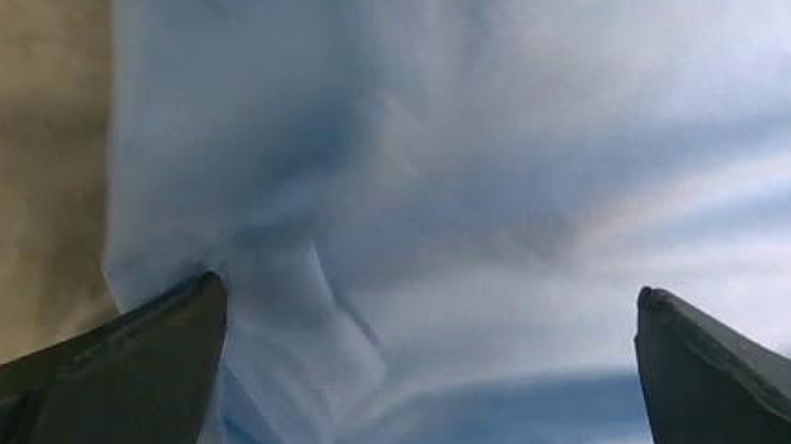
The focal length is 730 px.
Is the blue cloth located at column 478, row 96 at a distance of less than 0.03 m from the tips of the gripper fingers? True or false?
false

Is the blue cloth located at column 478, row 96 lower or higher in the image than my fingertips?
higher

